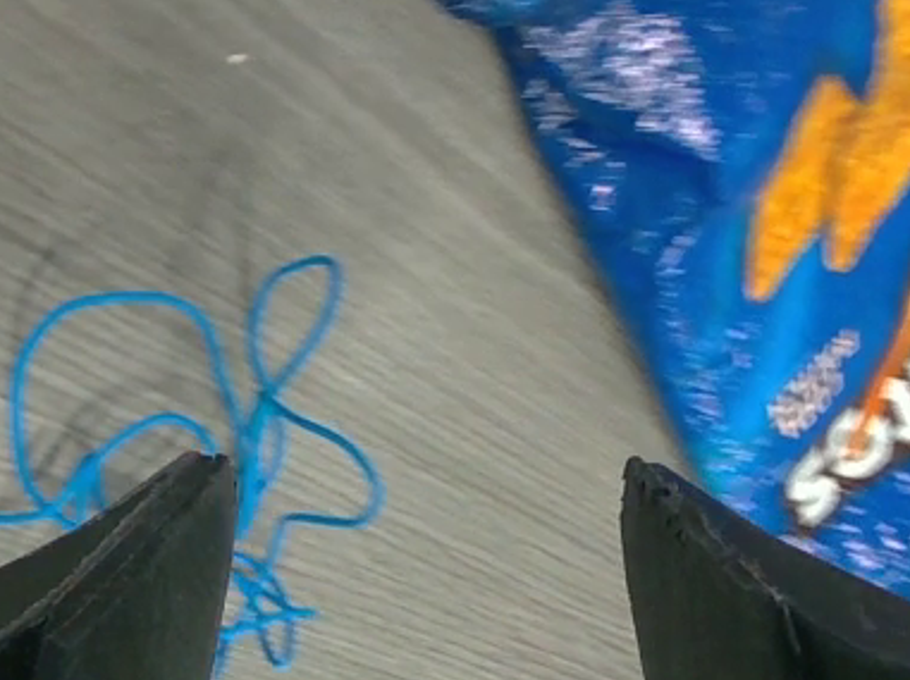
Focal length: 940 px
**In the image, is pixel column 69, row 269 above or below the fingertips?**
above

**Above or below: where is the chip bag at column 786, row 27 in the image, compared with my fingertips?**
above

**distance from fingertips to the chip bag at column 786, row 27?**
13.8 centimetres

